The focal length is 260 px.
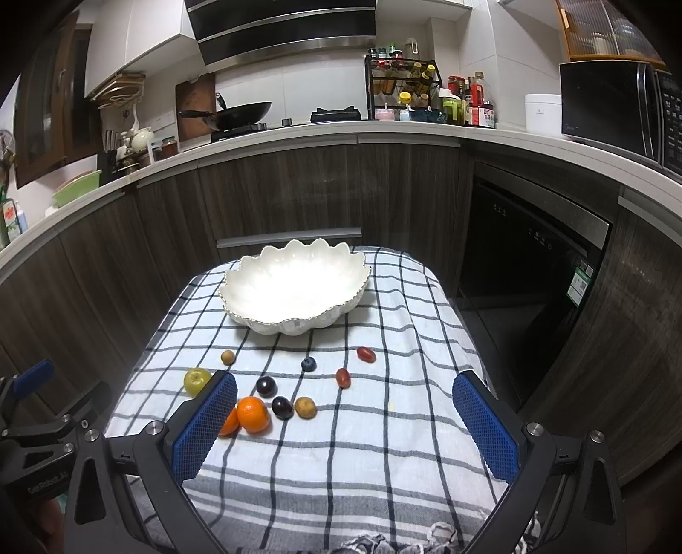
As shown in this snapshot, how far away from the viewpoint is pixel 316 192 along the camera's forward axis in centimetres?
86.1

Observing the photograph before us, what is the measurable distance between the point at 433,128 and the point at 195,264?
42.63 inches

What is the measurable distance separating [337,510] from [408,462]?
9.2 centimetres

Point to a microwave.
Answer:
(614,107)

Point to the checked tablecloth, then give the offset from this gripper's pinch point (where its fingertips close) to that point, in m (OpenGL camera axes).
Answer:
(341, 460), offset (-0.006, -0.149, -0.121)

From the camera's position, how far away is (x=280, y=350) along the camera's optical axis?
407 millimetres

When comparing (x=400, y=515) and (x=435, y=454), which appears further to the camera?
(x=435, y=454)

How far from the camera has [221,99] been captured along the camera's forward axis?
2.272 feet

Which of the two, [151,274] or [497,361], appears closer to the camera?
[497,361]

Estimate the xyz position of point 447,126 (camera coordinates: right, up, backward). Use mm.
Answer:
(334, 550, -687)

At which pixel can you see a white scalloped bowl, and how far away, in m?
(294, 290), 0.543 m

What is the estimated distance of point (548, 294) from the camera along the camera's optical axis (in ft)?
1.52

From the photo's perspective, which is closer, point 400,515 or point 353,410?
point 400,515

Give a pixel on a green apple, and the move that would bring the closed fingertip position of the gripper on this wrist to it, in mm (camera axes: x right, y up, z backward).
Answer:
[197,380], offset (-204, -83, -176)

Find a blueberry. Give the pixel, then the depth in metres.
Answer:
(308, 363), 0.365 metres

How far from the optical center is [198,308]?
0.51 metres

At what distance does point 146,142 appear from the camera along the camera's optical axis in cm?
96.2

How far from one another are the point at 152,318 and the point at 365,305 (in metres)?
1.07

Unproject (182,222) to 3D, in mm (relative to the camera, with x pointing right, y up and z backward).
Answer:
(-675, 294, -903)

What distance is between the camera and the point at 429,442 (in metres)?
0.24

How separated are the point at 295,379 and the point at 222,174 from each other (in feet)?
2.64

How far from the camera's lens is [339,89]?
3.453 feet
